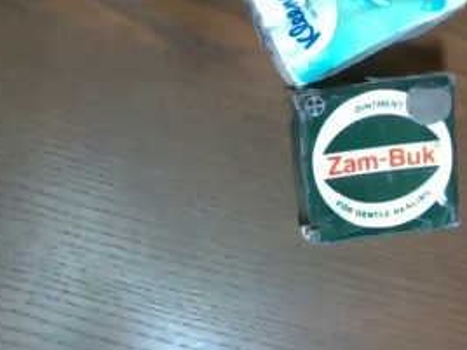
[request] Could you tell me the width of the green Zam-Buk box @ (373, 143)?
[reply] I'd put it at 6.3 centimeters.
